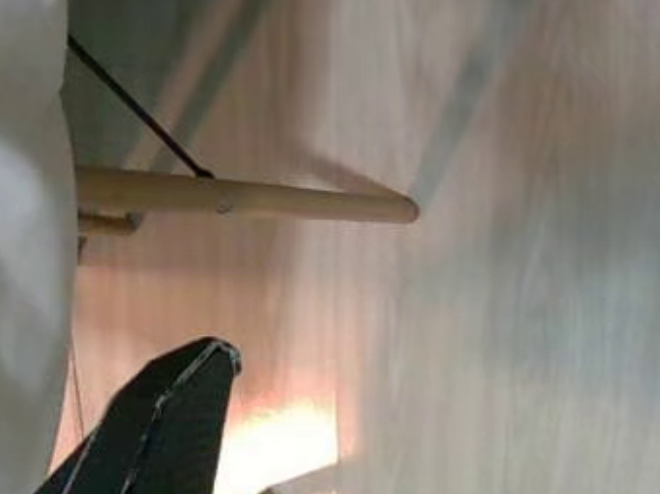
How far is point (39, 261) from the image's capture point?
255mm

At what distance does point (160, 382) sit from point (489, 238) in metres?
0.59

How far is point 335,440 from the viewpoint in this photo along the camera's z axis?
2.635 feet

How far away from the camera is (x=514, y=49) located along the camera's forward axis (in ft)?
2.00

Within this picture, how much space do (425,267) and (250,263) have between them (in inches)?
8.10

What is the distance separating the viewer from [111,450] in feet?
0.26

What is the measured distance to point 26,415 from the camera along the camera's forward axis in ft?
0.88

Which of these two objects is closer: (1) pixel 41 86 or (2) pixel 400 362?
(1) pixel 41 86

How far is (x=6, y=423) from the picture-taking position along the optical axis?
261 millimetres

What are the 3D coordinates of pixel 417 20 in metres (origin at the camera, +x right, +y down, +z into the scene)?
(0.073, -0.187, 0.656)

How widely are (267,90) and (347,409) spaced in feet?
1.04

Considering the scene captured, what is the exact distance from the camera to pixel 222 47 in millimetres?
792

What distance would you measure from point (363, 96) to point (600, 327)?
0.935 ft

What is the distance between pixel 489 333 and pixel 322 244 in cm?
18.7

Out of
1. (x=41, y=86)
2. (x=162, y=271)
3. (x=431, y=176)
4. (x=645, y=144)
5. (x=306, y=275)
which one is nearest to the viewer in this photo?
(x=41, y=86)

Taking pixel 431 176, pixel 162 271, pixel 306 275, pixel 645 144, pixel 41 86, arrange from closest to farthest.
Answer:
1. pixel 41 86
2. pixel 645 144
3. pixel 431 176
4. pixel 306 275
5. pixel 162 271

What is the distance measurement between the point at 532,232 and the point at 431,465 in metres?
0.25

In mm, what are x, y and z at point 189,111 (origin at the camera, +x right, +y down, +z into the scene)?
(-141, -137, 832)

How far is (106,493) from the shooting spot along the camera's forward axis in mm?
76

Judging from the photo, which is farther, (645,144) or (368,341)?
(368,341)

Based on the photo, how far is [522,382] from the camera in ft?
2.18

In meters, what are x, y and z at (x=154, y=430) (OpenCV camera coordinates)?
(-0.018, 0.019, 0.083)
